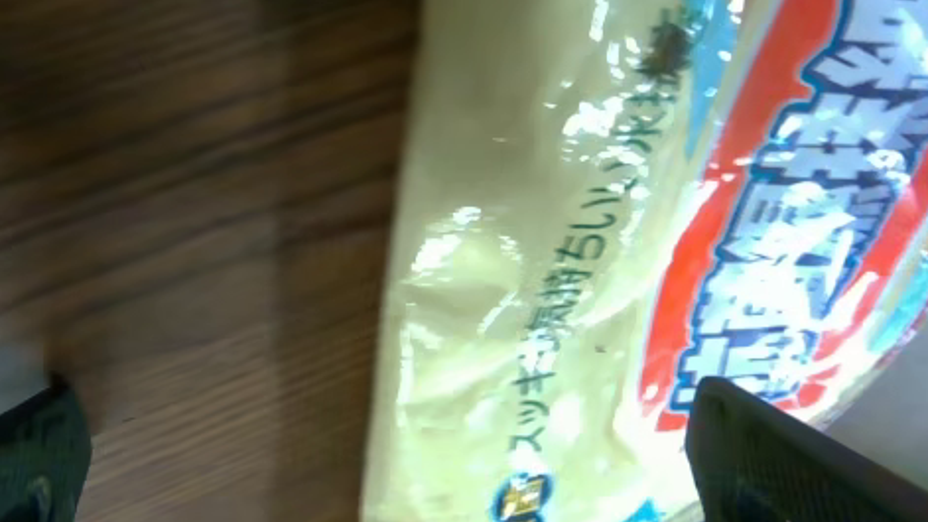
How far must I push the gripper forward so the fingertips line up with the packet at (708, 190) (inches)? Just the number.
0.5
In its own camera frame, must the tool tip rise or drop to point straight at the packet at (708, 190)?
up
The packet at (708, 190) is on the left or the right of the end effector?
right
